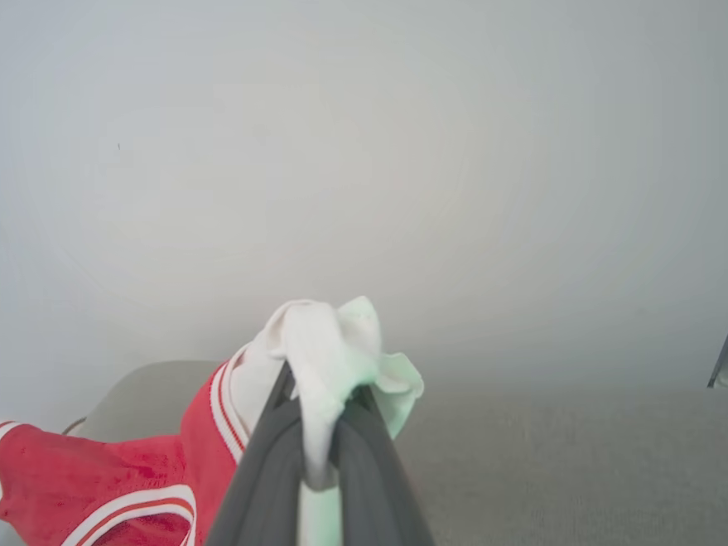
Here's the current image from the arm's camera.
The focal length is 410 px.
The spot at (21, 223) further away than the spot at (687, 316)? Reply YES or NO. YES.
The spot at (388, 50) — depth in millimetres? 409
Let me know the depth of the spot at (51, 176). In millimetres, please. 611
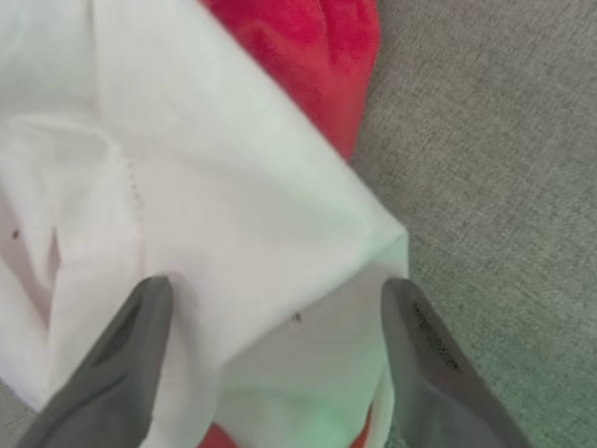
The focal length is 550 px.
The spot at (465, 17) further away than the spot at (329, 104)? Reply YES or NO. YES.
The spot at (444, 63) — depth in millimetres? 137
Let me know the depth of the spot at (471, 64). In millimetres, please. 136
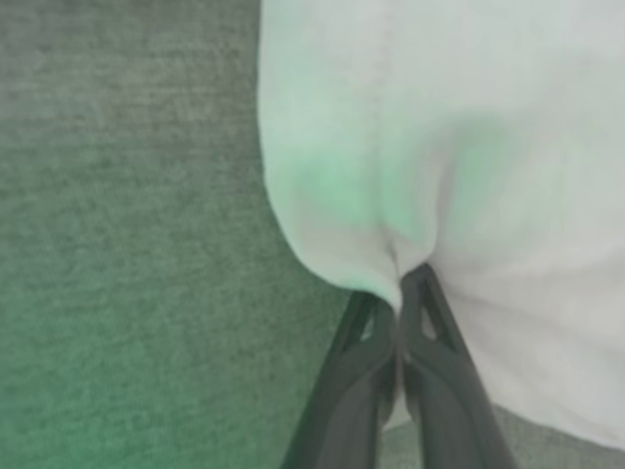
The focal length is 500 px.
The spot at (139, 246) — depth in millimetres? 78
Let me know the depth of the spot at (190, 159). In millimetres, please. 74
